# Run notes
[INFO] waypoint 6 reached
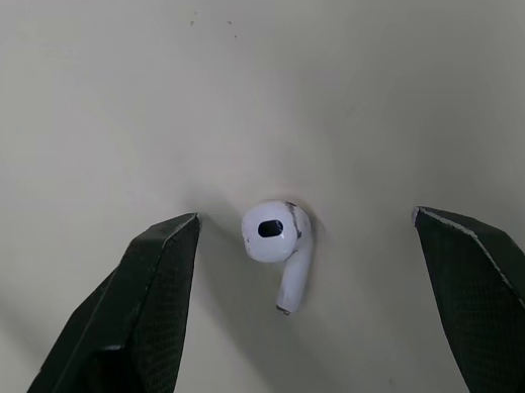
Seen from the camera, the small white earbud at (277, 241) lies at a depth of 4.0 in.
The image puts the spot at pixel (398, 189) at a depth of 4.0 in.
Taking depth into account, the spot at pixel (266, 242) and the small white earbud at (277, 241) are 0.1 in apart.
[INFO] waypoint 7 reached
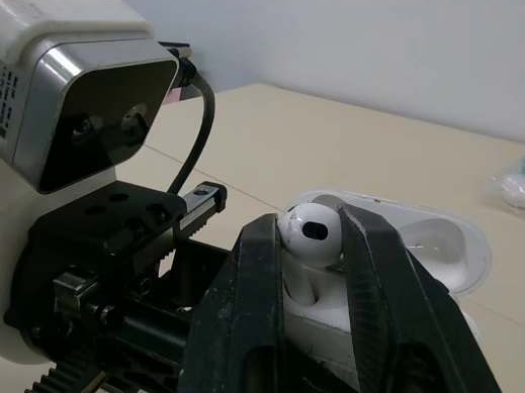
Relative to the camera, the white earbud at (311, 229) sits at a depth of 3.7 in.
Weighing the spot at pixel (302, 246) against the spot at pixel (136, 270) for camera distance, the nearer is the spot at pixel (302, 246).
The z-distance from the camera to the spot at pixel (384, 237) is 3.0 in.
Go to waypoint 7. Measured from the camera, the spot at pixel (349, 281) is 3.1 in away.
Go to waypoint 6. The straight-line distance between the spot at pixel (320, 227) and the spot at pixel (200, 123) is 1.7 in.
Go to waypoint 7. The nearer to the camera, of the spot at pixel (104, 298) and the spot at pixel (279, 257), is the spot at pixel (279, 257).
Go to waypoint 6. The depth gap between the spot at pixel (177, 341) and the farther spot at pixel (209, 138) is 0.9 in.
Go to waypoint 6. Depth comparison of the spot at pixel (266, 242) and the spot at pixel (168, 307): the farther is the spot at pixel (266, 242).
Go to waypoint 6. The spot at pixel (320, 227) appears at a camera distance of 4.2 in.
